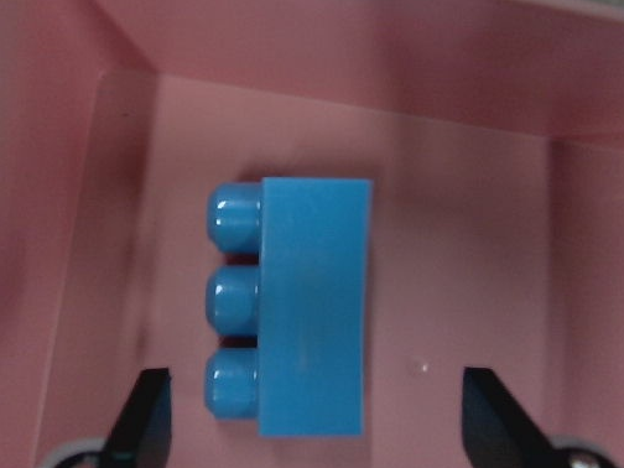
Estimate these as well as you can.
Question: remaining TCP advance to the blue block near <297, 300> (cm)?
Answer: 5.6 cm

